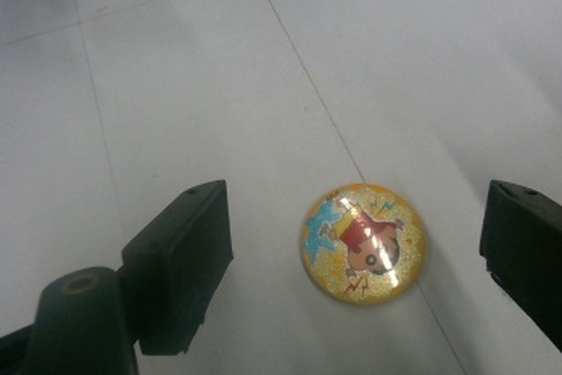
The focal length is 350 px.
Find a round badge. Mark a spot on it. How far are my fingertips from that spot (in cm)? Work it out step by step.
Where the fingertips would meet: pixel (352, 201), depth ≈ 11.2 cm
Round badge: pixel (361, 232), depth ≈ 12.3 cm
Ahead = object depth - fingertip depth = 12.3 - 11.2 = 1.1 cm
Right of the fingertips ≈ 0.4 cm
Down from the fingertips ≈ 1.1 cm
Total distance = √(ahead² + right² + down²) = √(1.1² + 0.4² + 1.1²) = 1.6 cm
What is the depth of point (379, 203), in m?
0.128
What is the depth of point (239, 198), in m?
0.136
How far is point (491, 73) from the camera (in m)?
0.157
